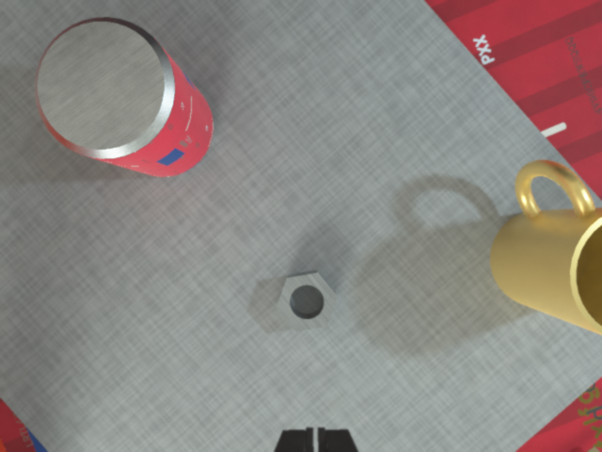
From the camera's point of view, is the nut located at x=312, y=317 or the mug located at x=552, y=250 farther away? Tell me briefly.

Looks like the nut.

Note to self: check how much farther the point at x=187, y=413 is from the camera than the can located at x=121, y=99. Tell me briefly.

Just about 4.4 inches.

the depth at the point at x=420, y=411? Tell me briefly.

Estimated at 13.8 inches.

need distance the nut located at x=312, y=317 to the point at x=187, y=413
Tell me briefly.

About 4.8 inches.

